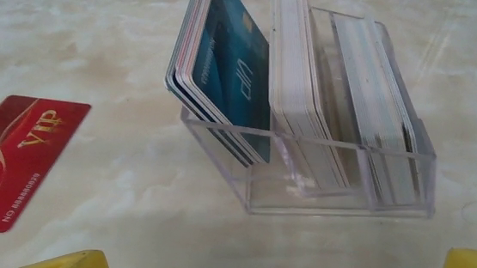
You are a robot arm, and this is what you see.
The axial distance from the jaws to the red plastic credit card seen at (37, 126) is 0.111 m.
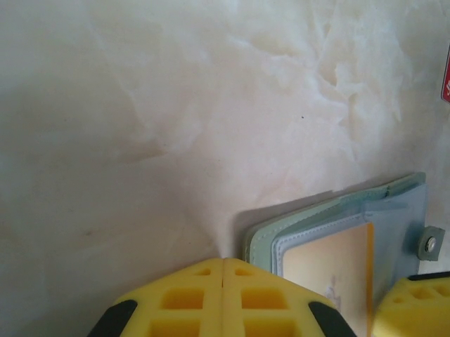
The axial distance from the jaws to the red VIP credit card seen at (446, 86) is 0.136 m.
